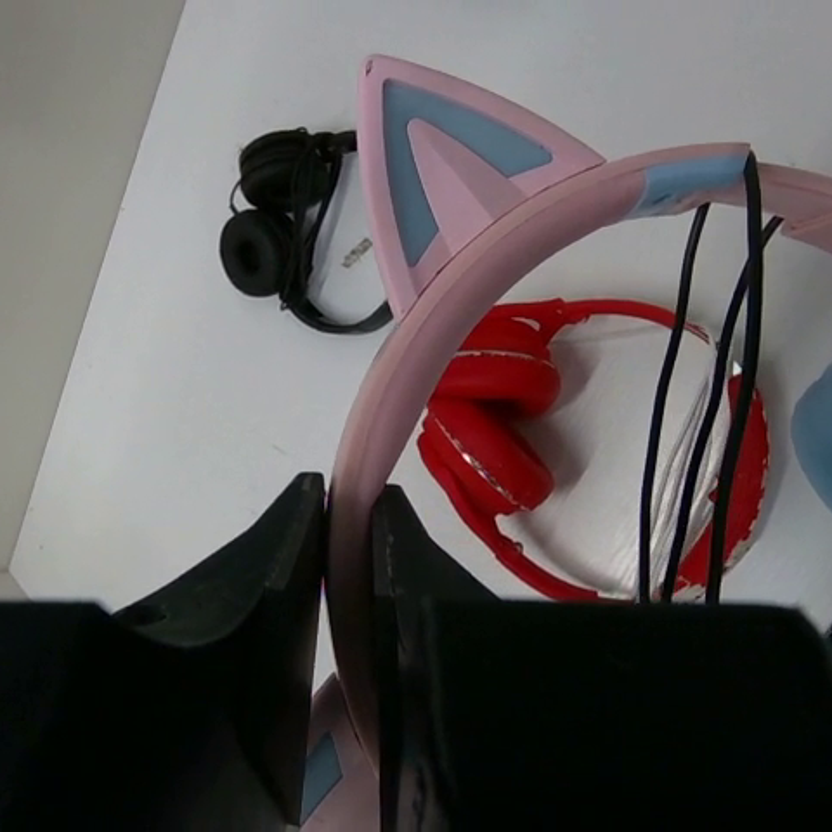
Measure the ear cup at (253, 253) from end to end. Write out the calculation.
Physical size ~ 6.6 cm
Opposite edges: (245, 294), (262, 213)
Size in pixels = sqrt((262 - 245)**2 + (294 - 213)**2) = 83 px
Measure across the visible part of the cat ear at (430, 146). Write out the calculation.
Physical size ~ 4.1 cm
Opposite edges: (366, 63), (489, 224)
Size in pixels = sqrt((489 - 366)**2 + (224 - 63)**2) = 203 px
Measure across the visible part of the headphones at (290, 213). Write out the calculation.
Physical size ~ 14.7 cm
Opposite edges: (274, 131), (314, 328)
Size in pixels = sqrt((314 - 274)**2 + (328 - 131)**2) = 201 px
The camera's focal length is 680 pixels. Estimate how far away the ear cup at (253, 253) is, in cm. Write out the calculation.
Depth = focal length * physical size / size in pixels = 680 * 6.6 / 83 = 54.1 cm
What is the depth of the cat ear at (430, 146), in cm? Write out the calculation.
Depth = focal length * physical size / size in pixels = 680 * 4.1 / 203 = 13.7 cm
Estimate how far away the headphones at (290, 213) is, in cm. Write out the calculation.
Depth = focal length * physical size / size in pixels = 680 * 14.7 / 201 = 49.7 cm
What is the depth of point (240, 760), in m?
0.07
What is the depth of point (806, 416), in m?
0.17
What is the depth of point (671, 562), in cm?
38.5
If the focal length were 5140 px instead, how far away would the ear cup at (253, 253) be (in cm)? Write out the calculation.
Depth = focal length * physical size / size in pixels = 5140 * 6.6 / 83 = 408.7 cm
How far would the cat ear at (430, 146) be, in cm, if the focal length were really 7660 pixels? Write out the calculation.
Depth = focal length * physical size / size in pixels = 7660 * 4.1 / 203 = 154.7 cm
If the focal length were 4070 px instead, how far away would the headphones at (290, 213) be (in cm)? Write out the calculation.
Depth = focal length * physical size / size in pixels = 4070 * 14.7 / 201 = 297.7 cm
